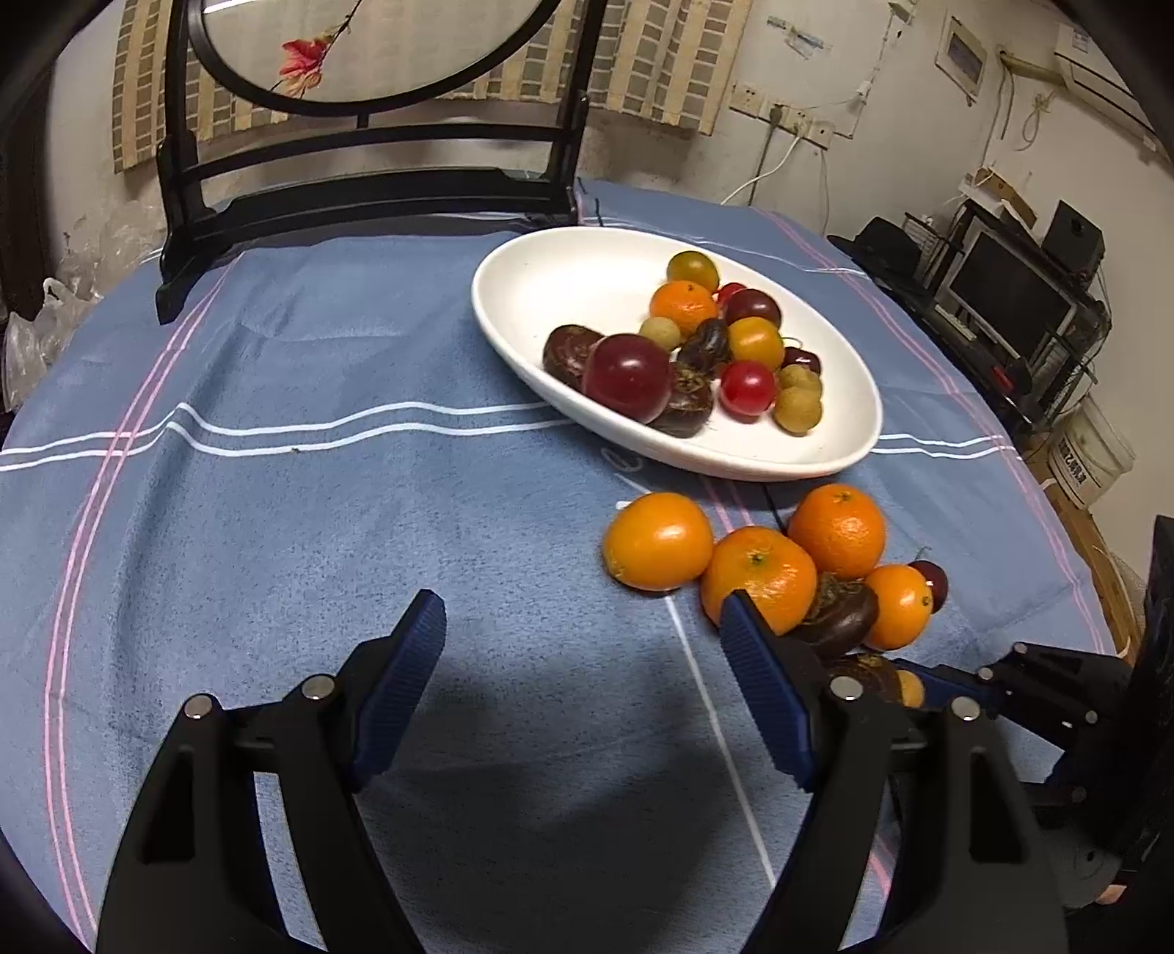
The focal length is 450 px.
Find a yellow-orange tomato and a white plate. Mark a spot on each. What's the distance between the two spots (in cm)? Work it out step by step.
Yellow-orange tomato: at (658, 544), depth ≈ 14.6 cm
White plate: at (585, 276), depth ≈ 29.6 cm
Offset across the image ≈ 16.8 cm
Depth offset = 29.6 − 14.6 = 15.0 cm
Total distance = √(offset across the image² + depth offset²) = √(16.8² + 15.0²) = 22.5 cm
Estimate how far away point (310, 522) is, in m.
0.15
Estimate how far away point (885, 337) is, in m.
0.38
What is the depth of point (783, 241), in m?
0.52
